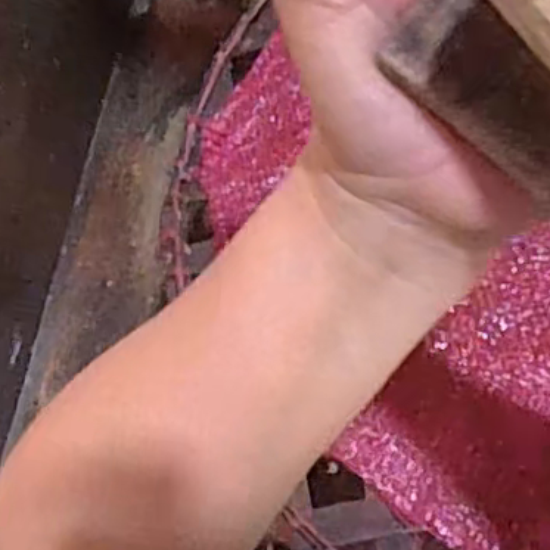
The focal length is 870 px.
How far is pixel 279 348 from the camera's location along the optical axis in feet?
0.760

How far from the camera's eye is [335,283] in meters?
0.227

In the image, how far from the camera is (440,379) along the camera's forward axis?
0.373 metres

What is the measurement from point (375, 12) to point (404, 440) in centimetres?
21.3

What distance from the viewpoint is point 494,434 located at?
0.363 meters

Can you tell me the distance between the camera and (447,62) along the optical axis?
0.192 meters

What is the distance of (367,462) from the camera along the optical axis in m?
0.361

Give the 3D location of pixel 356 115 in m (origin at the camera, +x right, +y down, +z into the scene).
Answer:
(0.018, -0.036, 0.203)

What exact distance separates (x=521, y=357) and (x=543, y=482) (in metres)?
0.052

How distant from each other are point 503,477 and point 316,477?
75 millimetres

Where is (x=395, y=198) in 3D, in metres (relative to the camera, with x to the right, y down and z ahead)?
(0.029, -0.018, 0.214)

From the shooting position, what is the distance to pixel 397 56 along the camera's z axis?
0.192 metres

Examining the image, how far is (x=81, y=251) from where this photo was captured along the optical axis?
0.650 m

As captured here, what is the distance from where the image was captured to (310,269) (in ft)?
0.749

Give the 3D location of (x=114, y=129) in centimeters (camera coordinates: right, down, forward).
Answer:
(-12.5, -11.2, 66.7)

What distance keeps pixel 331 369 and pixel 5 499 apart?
0.372 ft
